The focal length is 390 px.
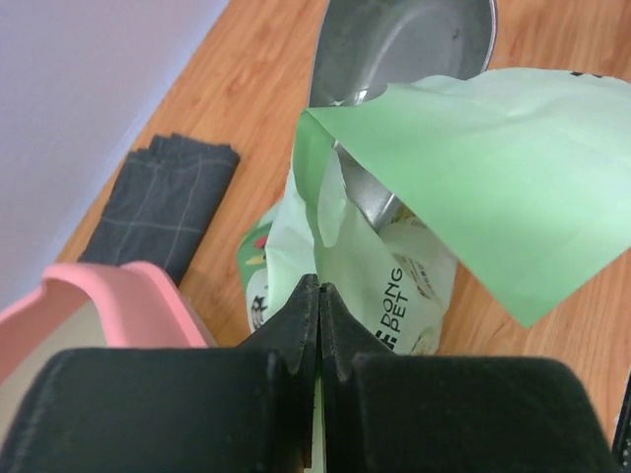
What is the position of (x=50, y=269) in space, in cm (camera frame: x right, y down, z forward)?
(-23.2, 2.5, 32.5)

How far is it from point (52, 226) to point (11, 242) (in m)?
0.058

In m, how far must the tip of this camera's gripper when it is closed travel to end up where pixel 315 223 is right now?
0.030

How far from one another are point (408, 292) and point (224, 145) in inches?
16.06

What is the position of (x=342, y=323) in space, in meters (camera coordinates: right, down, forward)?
(0.005, 0.021, 0.098)

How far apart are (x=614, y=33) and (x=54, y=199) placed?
759mm

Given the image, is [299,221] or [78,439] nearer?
[78,439]

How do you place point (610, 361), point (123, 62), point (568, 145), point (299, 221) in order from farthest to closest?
point (123, 62), point (610, 361), point (299, 221), point (568, 145)

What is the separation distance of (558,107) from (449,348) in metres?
0.239

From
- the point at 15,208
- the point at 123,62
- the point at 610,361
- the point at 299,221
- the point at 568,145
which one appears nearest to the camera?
the point at 568,145

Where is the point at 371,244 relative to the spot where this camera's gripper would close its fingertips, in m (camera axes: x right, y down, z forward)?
(0.023, -0.016, 0.027)

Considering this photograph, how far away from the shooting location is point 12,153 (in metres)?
0.537

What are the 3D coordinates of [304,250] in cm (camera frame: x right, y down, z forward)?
(-0.7, 0.5, 16.2)

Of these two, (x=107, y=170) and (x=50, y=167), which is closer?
(x=50, y=167)

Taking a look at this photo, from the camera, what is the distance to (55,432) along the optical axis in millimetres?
30

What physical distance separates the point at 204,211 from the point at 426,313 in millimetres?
369

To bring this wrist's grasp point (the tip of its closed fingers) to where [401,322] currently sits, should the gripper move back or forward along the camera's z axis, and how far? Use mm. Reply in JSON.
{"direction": "forward", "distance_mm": 30}

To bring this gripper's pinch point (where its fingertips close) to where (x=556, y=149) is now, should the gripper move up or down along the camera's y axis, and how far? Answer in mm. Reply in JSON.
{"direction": "up", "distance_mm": 47}

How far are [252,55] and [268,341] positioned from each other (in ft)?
2.070

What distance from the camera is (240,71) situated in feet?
2.014

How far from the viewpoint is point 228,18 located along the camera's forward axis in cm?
70.2

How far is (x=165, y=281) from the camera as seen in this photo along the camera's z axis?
369 millimetres

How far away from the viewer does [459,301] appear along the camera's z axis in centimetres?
33.5

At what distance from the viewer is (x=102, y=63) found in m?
0.599

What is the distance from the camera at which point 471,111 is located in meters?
0.146

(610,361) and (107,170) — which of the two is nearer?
(610,361)

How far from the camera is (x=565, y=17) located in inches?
16.39
